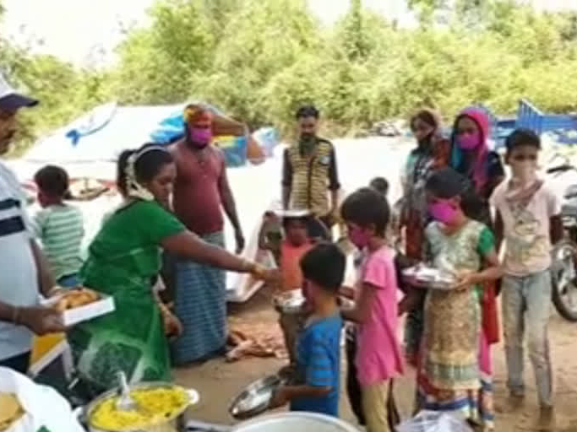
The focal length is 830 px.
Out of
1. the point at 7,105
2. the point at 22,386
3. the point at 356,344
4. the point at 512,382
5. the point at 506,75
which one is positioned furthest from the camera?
the point at 506,75

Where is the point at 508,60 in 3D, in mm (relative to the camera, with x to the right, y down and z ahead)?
(4008, -2844, 15177)

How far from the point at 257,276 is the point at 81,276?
0.65m

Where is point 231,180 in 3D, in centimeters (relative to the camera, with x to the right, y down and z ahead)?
(-51, -32, 746)

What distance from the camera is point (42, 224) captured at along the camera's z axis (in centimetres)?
429

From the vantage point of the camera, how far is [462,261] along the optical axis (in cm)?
323

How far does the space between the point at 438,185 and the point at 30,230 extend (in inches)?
59.5

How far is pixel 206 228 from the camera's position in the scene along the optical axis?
15.7 feet

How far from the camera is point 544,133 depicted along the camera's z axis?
10686 mm

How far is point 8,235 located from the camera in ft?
7.49

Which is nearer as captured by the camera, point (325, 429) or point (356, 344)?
point (325, 429)

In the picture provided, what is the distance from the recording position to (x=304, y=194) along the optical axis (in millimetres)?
5214

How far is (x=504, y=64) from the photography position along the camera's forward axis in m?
15.1

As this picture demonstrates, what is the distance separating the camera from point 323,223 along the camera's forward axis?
16.7 feet

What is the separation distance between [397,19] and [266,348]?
1288cm

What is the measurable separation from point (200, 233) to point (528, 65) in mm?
12422

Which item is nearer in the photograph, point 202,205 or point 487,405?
point 487,405

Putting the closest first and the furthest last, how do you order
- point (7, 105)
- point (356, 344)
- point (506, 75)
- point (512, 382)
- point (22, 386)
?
1. point (22, 386)
2. point (7, 105)
3. point (356, 344)
4. point (512, 382)
5. point (506, 75)

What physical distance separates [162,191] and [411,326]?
80.2 inches

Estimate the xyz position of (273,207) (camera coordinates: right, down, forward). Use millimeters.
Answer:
(-108, -63, 5908)

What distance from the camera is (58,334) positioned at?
8.71 ft

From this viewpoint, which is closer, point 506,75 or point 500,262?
point 500,262

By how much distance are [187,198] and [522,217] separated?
6.24ft
